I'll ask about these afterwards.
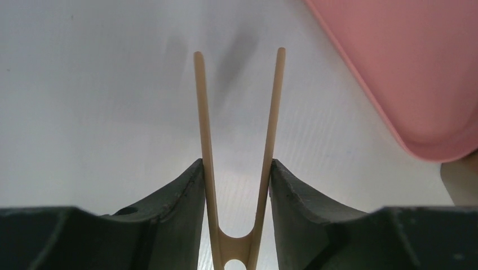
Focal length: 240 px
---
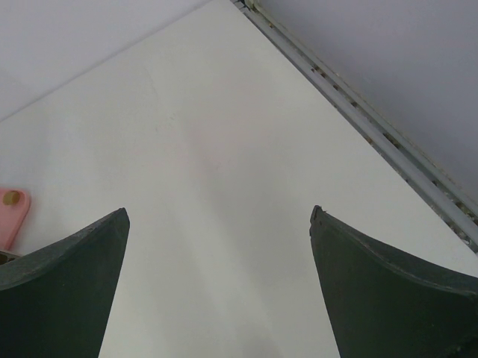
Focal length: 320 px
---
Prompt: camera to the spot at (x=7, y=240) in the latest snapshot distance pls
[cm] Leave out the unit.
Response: 48.6

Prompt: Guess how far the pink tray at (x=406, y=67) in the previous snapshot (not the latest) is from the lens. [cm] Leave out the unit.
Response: 16.4

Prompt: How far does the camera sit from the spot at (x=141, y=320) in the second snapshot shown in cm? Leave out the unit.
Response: 38.3

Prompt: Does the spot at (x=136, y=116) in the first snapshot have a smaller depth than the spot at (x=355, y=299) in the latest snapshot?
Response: no

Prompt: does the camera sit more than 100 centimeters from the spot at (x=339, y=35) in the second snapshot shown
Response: no

